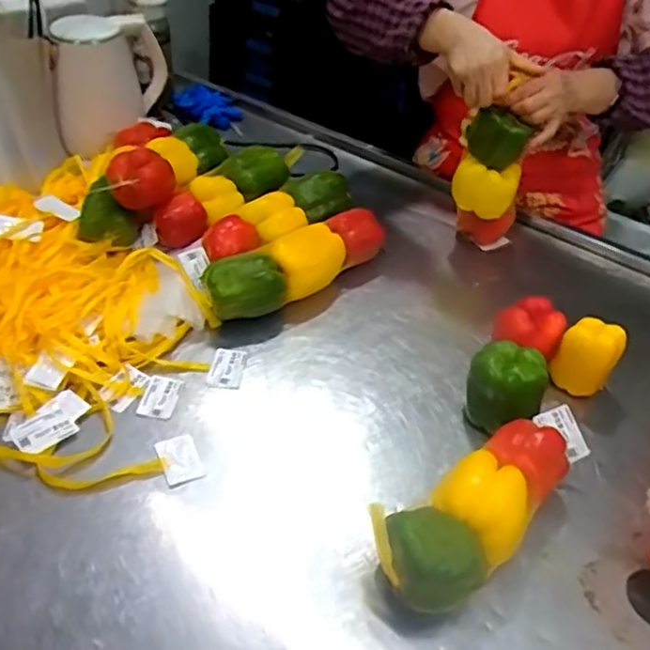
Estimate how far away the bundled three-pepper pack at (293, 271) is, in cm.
89.8
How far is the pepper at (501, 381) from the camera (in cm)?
74.4
